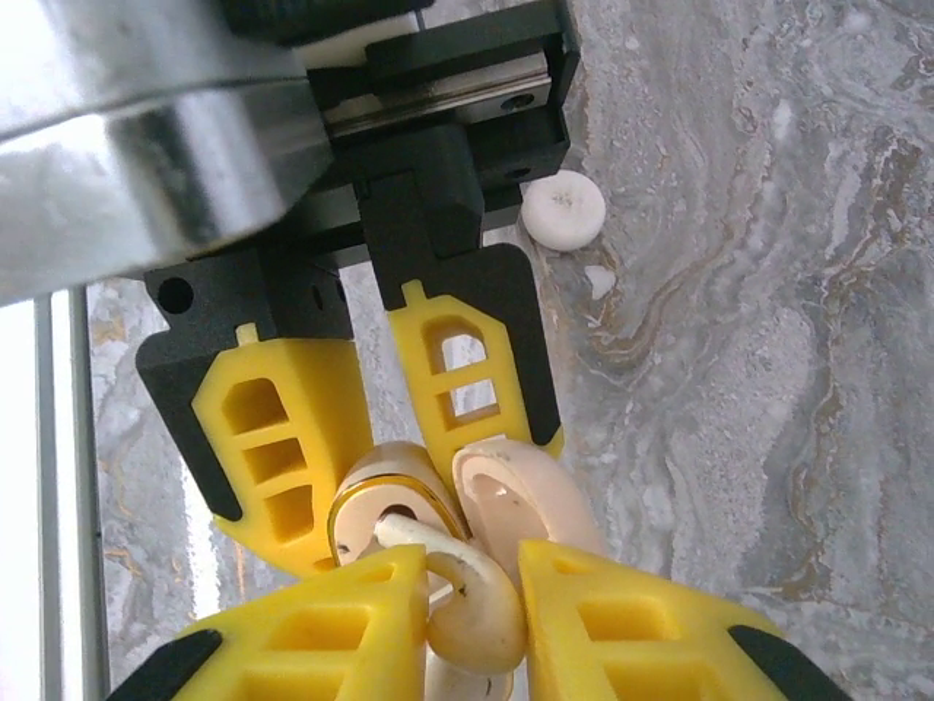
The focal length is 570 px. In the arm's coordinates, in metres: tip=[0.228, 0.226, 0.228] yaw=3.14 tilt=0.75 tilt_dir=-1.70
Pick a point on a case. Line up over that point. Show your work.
Case: at (383, 504)
Where the gripper would land: (475, 566)
Error right in the image ≈ -0.015 m
Error up in the image ≈ 0.010 m
Image right, in the arm's axes = (cos(yaw), sin(yaw)) = (cos(3.14), sin(3.14)) = (-1.000, 0.002)
Image up, in the arm's axes = (-sin(yaw), cos(yaw)) = (-0.002, -1.000)
Move = error right × image right + error up × image up = -0.015 × (-1.000, 0.002) + 0.010 × (-0.002, -1.000) = (0.015, -0.010) m
Goal = tip + move = (0.228, 0.226) + (0.015, -0.010) = (0.243, 0.216) m
Length of the move = √(0.015² + (-0.010)²) = 0.018 m
Lined up before moving (within 0.02 m)? 0.018 < 0.02, so yes
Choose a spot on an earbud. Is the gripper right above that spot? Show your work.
Earbud: at (475, 621)
Where the gripper would land: (475, 566)
Error right in the image ≈ 0.000 m
Error up in the image ≈ -0.008 m
Image right, in the arm's axes = (cos(yaw), sin(yaw)) = (cos(3.14), sin(3.14)) = (-1.000, 0.002)
Image up, in the arm's axes = (-sin(yaw), cos(yaw)) = (-0.002, -1.000)
Move = error right × image right + error up × image up = 0.000 × (-1.000, 0.002) + (-0.008) × (-0.002, -1.000) = (0.000, 0.008) m
Goal = tip + move = (0.228, 0.226) + (0.000, 0.008) = (0.228, 0.234) m
Length of the move = √(0.000² + 0.008²) = 0.008 m
Lined up (within 0.02 m)? 0.008 < 0.02, so yes
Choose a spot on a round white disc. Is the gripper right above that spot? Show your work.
Round white disc: at (564, 209)
Where the gripper would land: (475, 566)
Error right in the image ≈ 0.075 m
Error up in the image ≈ 0.178 m
Image right, in the arm's axes = (cos(yaw), sin(yaw)) = (cos(3.14), sin(3.14)) = (-1.000, 0.002)
Image up, in the arm's axes = (-sin(yaw), cos(yaw)) = (-0.002, -1.000)
Move = error right × image right + error up × image up = 0.075 × (-1.000, 0.002) + 0.178 × (-0.002, -1.000) = (-0.075, -0.178) m
Goal = tip + move = (0.228, 0.226) + (-0.075, -0.178) = (0.153, 0.048) m
Length of the move = √((-0.075)² + (-0.178)²) = 0.193 m
Lined up (within 0.02 m)? 0.193 ≥ 0.02, so no
